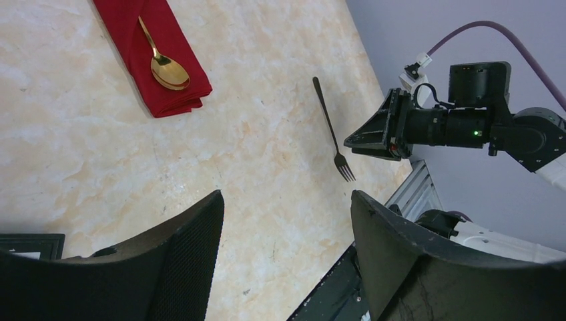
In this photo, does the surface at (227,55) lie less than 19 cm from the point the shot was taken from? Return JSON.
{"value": false}
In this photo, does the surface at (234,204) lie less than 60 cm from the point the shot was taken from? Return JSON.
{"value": true}
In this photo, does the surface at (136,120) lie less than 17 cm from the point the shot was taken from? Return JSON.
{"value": false}
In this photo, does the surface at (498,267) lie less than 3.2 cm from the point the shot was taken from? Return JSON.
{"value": false}
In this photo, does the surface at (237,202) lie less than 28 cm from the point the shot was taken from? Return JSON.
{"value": false}
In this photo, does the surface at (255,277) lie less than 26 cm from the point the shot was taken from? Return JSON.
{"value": false}
